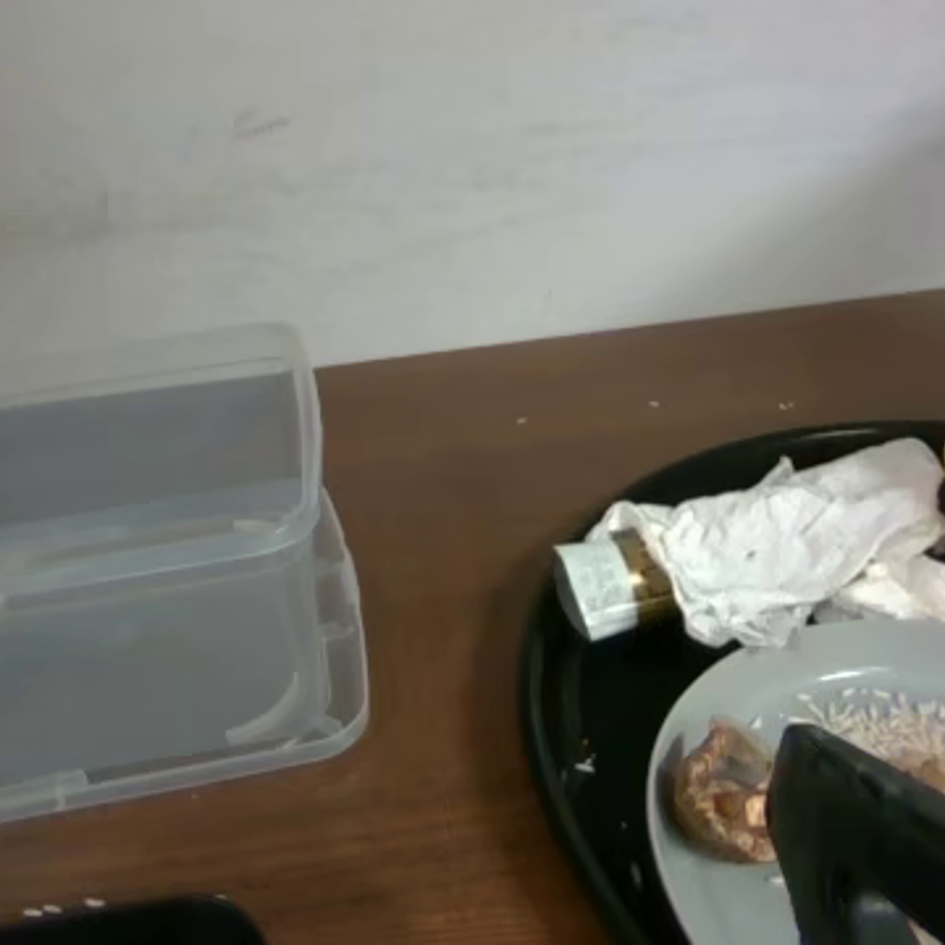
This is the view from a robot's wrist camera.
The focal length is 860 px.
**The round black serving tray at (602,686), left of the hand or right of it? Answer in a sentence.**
In this image, the round black serving tray at (602,686) sits on the gripper's right.

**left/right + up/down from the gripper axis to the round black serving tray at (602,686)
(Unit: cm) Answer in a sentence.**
It's 9.2 centimetres right and 14.2 centimetres down in the gripper's frame.

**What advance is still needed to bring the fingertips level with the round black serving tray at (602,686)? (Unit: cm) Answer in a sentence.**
The axial distance from the jaws to the round black serving tray at (602,686) is 18.5 centimetres.

